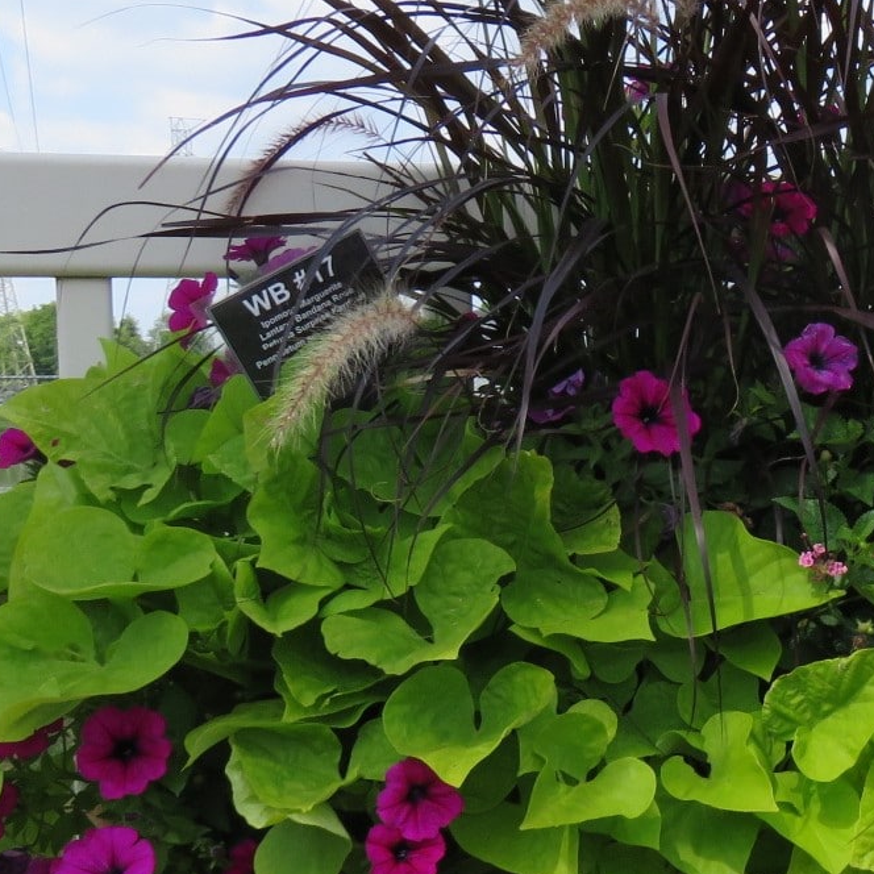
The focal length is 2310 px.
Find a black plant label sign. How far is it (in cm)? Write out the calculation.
Position in the image: (294, 304)
Opposite edges: (232, 352), (367, 246)
Span in the image = sqrt((367 - 232)^2 + (352 - 246)^2) = 172 px
Actual span: about 11.4 cm
Distance = focal length * actual span / span in the image = 2310 * 11.4 / 172 = 153.1 cm
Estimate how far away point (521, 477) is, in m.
1.512
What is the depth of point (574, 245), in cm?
149.1
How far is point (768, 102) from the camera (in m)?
1.527
